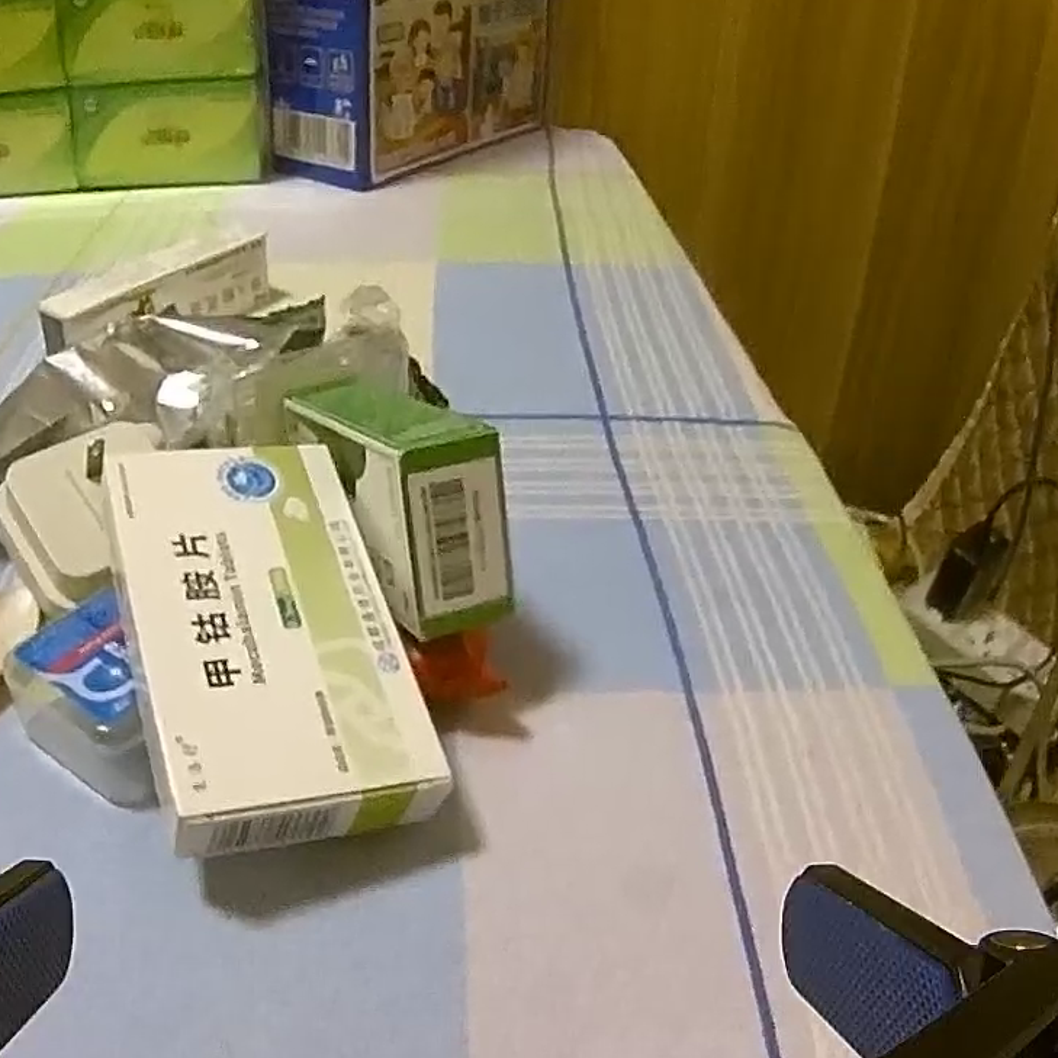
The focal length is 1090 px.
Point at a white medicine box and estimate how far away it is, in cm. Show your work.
Pixel: (273, 648)
Edge pixels: (135, 664), (391, 613)
Span in the image = √((391 - 135)² + (664 - 613)²) = 261 px
Actual span ≈ 7.3 cm
Depth = focal length × actual span / span in the image = 1090 × 7.3 / 261 = 30.5 cm
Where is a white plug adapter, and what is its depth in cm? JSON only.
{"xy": [55, 517], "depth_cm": 35.5}
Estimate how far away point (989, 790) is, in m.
0.309
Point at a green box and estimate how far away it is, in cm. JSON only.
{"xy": [418, 495], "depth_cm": 29.5}
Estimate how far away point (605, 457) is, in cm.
45.6
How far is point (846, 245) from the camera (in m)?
0.910
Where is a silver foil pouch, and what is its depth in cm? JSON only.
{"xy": [113, 394], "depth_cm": 42.7}
